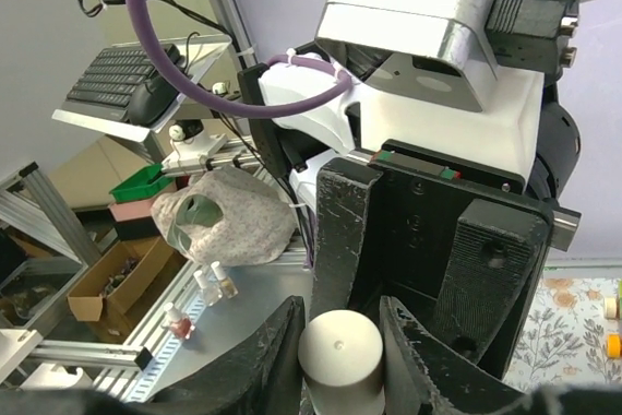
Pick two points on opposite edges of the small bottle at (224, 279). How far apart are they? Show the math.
Physical span ≈ 7.2 cm
Edge pixels: (215, 261), (233, 297)
Apparent span = √((233 − 215)² + (297 − 261)²) = 40 px
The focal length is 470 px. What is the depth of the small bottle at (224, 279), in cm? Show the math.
Distance = focal length × physical span / apparent span = 470 × 7.2 / 40 = 84.6 cm
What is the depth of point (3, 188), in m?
1.900
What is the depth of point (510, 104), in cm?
13.7
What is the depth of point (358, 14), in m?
0.117
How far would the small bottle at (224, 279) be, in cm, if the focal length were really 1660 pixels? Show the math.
Distance = focal length × physical span / apparent span = 1660 × 7.2 / 40 = 298.8 cm
